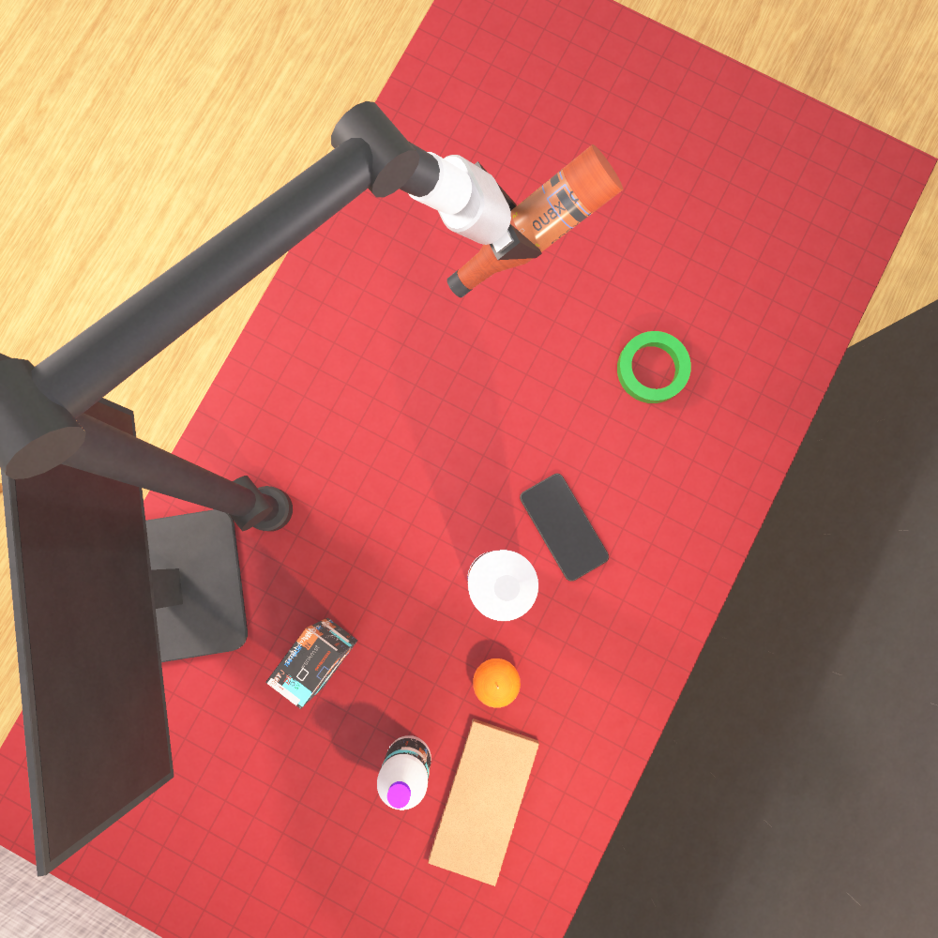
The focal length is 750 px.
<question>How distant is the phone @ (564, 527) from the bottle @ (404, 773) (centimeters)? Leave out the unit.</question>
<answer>42.9</answer>
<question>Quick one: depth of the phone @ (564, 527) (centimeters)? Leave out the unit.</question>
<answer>117.5</answer>
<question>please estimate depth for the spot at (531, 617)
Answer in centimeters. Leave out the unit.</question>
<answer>116.7</answer>
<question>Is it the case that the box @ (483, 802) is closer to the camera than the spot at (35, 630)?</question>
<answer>No.</answer>
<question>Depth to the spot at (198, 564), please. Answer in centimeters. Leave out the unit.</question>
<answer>116.3</answer>
